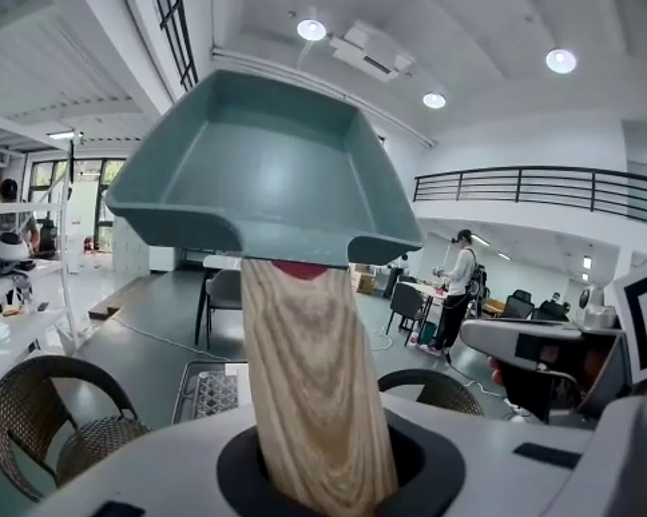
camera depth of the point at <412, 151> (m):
5.5
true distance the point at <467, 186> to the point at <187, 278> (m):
6.4
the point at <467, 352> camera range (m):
2.5
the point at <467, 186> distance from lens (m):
4.2
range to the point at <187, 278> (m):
3.4
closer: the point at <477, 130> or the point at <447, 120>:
point at <477, 130>
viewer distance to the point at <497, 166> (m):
3.4
